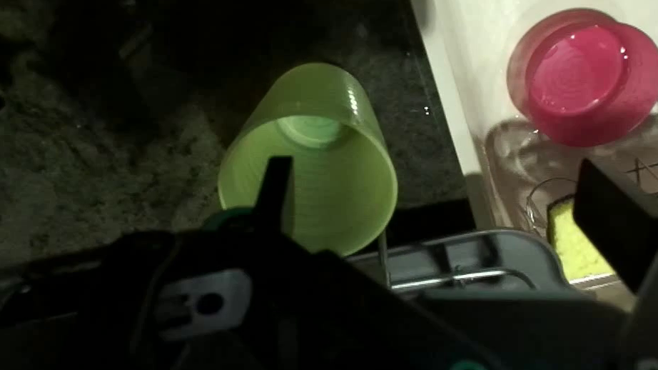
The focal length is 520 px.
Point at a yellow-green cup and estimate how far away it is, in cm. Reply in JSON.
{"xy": [337, 181], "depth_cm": 26.7}
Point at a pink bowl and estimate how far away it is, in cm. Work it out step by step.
Pixel: (584, 66)
Edge pixels: (535, 25), (636, 126)
Span in pixels = √((636 − 535)² + (126 − 25)²) = 143 px
Real span ≈ 13.3 cm
Depth = focal length × real span ÷ span in pixels = 520 × 13.3 ÷ 143 = 48.4 cm
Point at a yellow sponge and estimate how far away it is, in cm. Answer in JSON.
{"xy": [584, 263], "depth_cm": 40.4}
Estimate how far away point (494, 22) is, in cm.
48.6
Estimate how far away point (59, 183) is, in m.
0.325
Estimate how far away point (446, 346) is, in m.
0.073
